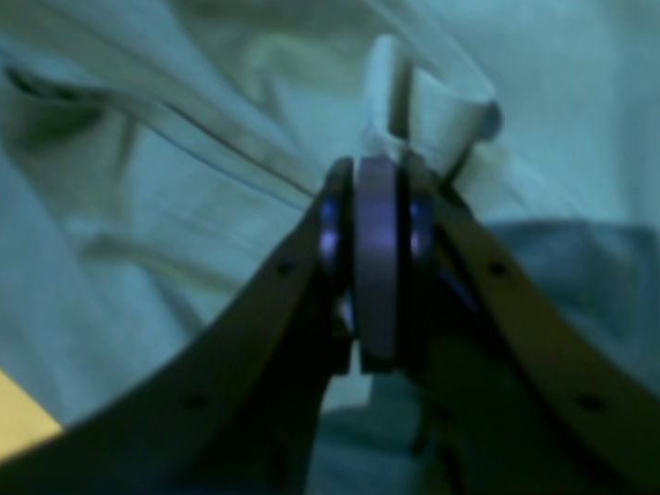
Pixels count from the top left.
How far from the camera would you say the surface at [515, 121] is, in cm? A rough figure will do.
13 centimetres.
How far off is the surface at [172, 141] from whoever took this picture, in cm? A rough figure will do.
16 centimetres.
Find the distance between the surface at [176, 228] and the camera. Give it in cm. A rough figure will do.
16 centimetres.
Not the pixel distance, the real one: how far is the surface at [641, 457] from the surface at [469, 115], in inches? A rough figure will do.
4 inches.
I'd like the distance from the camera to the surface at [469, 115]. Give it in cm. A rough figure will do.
13 centimetres.
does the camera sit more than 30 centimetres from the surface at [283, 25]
No.
